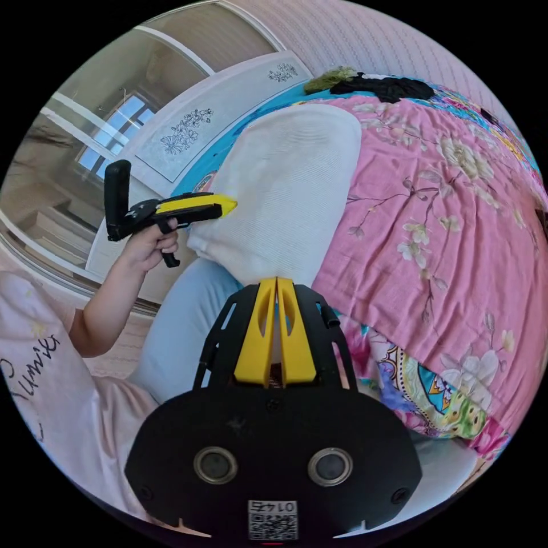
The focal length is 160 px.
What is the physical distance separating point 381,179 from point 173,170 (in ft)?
3.766

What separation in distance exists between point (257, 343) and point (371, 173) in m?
0.326

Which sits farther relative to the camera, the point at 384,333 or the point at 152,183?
the point at 152,183

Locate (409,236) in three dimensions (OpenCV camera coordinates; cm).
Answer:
(17.9, -5.8, 16.2)

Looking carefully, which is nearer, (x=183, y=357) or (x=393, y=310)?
(x=393, y=310)

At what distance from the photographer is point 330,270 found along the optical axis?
8.02 inches

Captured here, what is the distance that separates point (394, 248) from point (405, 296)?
0.206 feet

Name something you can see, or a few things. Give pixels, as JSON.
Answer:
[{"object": "pants", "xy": [291, 188]}]

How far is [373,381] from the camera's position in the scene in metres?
0.154

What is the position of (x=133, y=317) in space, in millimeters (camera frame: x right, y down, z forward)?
(-1275, 338, 1102)

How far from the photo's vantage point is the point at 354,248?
7.82 inches

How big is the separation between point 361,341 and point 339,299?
0.061m

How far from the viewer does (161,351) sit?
0.225 m

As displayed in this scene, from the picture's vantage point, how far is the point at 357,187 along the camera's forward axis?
0.229 m

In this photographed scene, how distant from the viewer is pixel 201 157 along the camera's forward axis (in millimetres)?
830

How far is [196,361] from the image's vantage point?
23.6cm

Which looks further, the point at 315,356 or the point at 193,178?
the point at 193,178

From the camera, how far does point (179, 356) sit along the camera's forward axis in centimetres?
22.7
